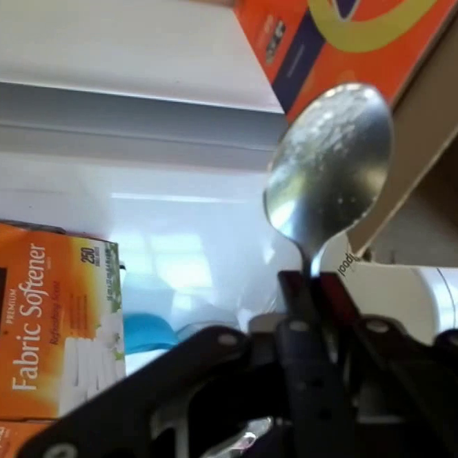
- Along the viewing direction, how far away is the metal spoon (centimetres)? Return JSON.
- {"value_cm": 14.7}
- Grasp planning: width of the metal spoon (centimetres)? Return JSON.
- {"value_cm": 4.8}
